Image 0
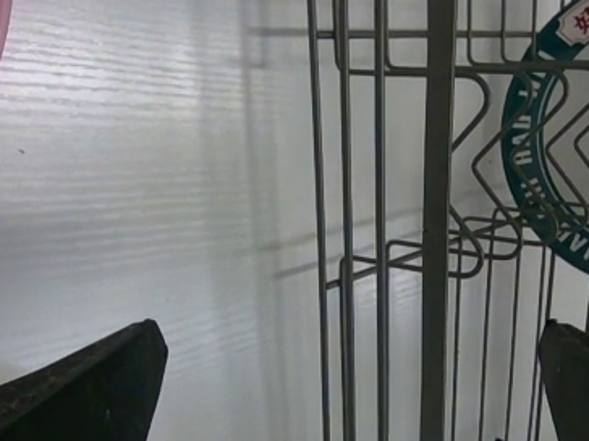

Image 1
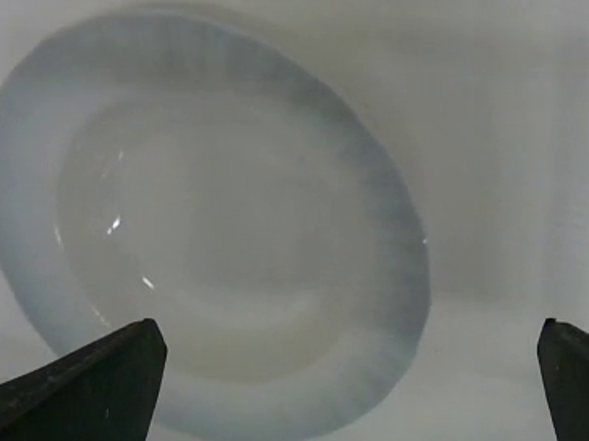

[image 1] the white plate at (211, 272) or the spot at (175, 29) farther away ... the white plate at (211, 272)
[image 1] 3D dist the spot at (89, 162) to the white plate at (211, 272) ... 68 mm
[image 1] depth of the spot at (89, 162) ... 278 mm
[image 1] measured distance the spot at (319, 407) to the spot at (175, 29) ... 167 mm
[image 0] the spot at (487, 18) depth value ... 353 mm
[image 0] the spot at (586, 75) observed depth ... 352 mm
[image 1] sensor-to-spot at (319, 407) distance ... 280 mm
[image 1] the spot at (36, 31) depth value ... 269 mm
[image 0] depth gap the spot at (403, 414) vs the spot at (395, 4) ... 68 mm
